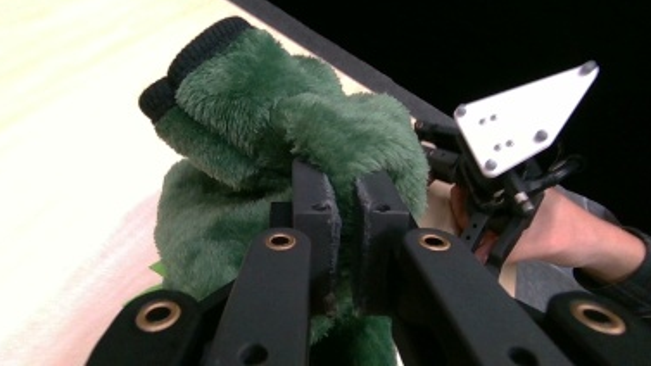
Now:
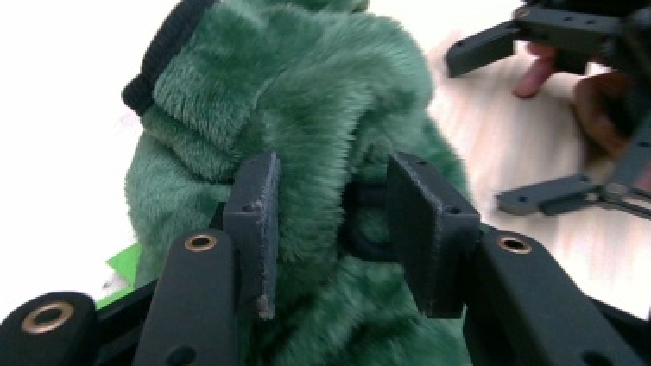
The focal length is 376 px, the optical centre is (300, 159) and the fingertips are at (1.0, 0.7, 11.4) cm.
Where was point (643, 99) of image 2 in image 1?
[470, 207]
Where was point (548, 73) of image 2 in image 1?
[431, 180]
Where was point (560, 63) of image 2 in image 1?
[436, 175]
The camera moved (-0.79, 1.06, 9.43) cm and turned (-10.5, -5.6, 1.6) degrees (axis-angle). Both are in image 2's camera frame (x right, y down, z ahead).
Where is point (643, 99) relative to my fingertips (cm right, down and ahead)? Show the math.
Same point in image 1: (470, 207)
Lens distortion: small
Corrected for the turn = (470, 207) rotated by (10.5, 5.6, -1.6) degrees = (516, 133)
Parallax in x = 516 − 643 = -127 px
Pixels from centre = 516 − 300 = 216 px
Depth = (focal length × move right − pixels from centre × move ahead) ÷ parallax = (376 × (-0.79) − 216 × 9.43) ÷ (-127) = (-297.04 − 2036.88) ÷ (-127) = -2333.92 ÷ (-127) = 18.4 cm
Right of the camera = (x − centre x) × depth ÷ focal length = (643 − 300) × 18.4 ÷ 376 = 16.8 cm
Down from the camera = (y − centre y) × depth ÷ focal length = (99 − 159) × 18.4 ÷ 376 = -2.9 cm
From the fingertips = (right, down, depth) − fingertips = (16.8, -2.9, 18.4) − (1.0, 0.7, 11.4) = (15.8, -3.6, 7.0) cm
Would the fingertips close on that exact spot? no
